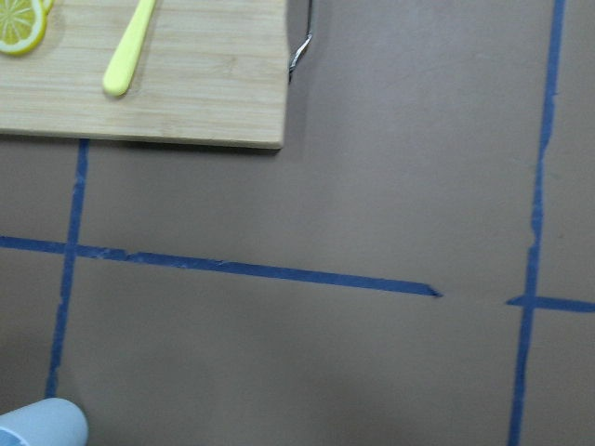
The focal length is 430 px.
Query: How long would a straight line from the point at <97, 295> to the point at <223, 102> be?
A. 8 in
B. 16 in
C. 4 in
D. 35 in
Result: A.
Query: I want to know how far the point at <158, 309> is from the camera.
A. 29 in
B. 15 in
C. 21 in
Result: B.
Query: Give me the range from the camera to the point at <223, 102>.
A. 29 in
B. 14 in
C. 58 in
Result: B.
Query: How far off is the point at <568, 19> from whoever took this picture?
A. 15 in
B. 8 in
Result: A.
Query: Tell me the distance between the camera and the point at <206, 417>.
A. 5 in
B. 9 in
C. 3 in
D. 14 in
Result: D.
